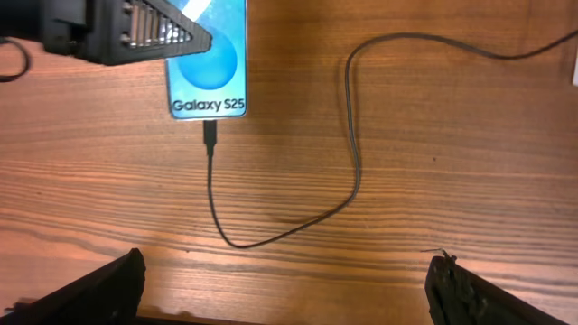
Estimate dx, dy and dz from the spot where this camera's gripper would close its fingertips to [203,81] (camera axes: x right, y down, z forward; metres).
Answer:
(-0.072, -0.105, 0.162)

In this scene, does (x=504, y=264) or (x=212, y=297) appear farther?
(x=212, y=297)

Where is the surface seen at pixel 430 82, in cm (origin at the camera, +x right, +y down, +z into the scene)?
(16.4, -9.0, 33.1)

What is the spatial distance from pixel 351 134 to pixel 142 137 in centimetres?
27.9

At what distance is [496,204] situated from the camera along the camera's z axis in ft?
1.10

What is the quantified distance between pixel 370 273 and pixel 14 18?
1.324 ft

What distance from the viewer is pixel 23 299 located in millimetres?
471

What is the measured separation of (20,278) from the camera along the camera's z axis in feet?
1.53

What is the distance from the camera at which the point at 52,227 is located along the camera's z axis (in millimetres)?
443

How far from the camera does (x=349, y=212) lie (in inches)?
14.35

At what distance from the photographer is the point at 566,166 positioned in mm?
318

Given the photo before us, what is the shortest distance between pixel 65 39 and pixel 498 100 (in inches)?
15.56

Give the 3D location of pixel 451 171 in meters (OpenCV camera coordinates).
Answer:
(0.192, 0.012, 0.338)

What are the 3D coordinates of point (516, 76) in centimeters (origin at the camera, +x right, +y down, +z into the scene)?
(25.0, -9.3, 31.6)

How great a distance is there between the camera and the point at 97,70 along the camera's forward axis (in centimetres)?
39.8

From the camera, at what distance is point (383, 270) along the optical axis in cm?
36.6

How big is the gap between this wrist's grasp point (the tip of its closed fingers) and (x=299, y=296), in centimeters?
33.0

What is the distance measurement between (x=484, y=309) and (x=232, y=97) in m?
0.23

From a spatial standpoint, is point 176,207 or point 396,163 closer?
point 396,163

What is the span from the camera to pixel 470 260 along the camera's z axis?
0.35 m

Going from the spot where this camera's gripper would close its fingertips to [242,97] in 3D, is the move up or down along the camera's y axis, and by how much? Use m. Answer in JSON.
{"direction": "up", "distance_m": 0.092}

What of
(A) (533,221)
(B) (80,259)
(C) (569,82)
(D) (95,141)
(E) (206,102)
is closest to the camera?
(E) (206,102)

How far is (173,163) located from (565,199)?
1.540ft

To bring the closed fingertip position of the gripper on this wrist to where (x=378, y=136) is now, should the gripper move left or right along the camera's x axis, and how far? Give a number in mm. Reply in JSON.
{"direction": "right", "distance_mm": 110}

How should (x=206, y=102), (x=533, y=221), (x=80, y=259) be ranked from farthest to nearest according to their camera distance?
(x=80, y=259) → (x=533, y=221) → (x=206, y=102)

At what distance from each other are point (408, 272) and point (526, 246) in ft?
0.44

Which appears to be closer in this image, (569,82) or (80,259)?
(569,82)
